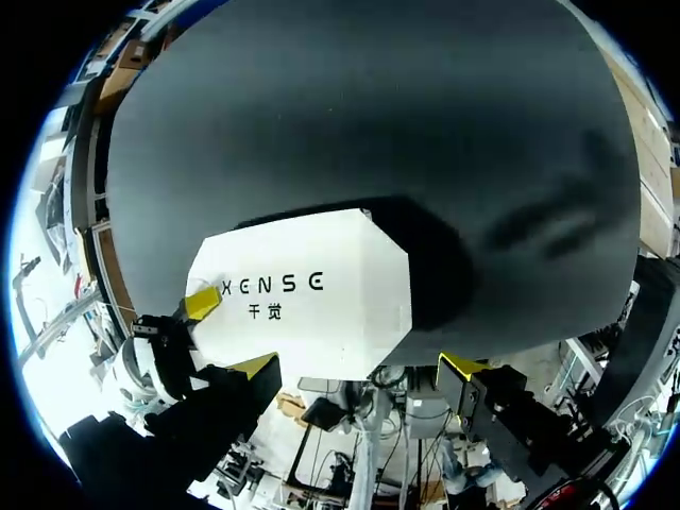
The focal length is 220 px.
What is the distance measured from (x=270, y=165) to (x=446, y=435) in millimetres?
1997

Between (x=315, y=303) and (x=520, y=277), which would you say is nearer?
(x=315, y=303)

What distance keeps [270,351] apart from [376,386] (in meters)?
1.064

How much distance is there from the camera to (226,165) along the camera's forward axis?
225mm

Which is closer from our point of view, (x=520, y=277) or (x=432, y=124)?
(x=432, y=124)

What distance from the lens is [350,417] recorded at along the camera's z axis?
1017 mm

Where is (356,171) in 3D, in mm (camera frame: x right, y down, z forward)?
(1, -100, 208)

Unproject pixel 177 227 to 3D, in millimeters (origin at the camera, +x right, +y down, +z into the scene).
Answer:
(-287, -71, 271)

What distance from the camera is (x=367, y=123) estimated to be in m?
0.188

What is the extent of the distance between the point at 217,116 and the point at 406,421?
4.467 feet

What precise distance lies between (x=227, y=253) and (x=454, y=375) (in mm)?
239

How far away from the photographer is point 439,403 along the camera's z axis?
0.871 metres

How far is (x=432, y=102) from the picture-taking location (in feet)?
0.550

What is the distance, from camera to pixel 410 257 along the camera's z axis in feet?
0.748

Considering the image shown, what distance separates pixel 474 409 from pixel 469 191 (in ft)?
0.651

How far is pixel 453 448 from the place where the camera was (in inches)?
47.76

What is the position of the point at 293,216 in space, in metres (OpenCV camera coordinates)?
(-0.069, -0.062, 0.235)

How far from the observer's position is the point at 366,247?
0.188 meters

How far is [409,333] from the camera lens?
0.853 ft

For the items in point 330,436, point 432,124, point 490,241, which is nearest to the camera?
point 432,124

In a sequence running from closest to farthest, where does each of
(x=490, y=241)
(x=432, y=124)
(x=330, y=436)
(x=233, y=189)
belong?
(x=432, y=124)
(x=490, y=241)
(x=233, y=189)
(x=330, y=436)

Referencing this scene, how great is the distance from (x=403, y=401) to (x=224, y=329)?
3.930 feet
